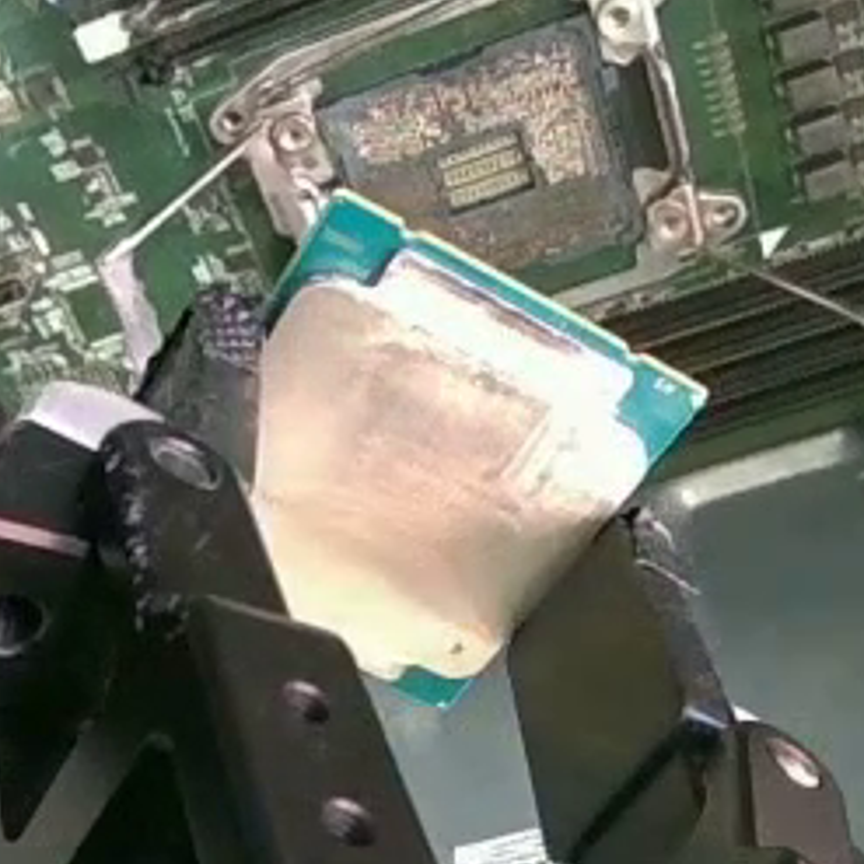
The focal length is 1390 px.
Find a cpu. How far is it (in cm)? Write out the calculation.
Location: (442, 445)
Endpoints: (258, 370), (577, 552)
Size in the image = √((577 - 258)² + (552 - 370)²) = 367 px
True size ≈ 4.0 cm
Depth = focal length · true size / size in the image = 1390 · 4.0 / 367 = 15.1 cm
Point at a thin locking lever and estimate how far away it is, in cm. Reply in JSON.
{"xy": [162, 211], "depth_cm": 30.6}
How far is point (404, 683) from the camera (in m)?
0.165
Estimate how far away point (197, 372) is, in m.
0.136
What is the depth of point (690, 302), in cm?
31.4
